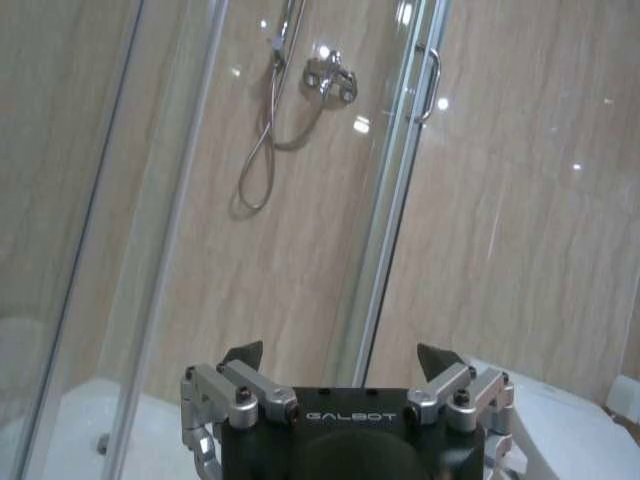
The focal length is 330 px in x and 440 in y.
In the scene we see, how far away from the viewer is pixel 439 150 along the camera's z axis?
1.253 m

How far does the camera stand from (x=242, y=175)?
3.911 ft

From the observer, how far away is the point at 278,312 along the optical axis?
118.5cm

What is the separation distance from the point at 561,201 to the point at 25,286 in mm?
1704

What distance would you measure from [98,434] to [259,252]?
0.629 m

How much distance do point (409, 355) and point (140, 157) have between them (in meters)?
1.082

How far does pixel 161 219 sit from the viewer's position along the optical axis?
450mm

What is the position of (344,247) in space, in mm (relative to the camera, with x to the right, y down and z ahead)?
(76, 10, 1214)

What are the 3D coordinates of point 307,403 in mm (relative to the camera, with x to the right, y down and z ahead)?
(-7, 50, 137)

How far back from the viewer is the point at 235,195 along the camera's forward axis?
118.7 centimetres

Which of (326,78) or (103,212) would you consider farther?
(326,78)

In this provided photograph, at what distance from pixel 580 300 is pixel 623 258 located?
0.712 feet

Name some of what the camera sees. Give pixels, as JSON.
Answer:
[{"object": "glass shower door", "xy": [400, 181]}]

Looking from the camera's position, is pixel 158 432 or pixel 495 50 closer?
pixel 158 432

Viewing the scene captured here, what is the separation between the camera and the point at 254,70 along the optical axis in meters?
1.212

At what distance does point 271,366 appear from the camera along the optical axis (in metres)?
1.173

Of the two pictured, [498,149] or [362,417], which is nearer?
[362,417]

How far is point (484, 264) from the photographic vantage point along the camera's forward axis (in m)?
1.253
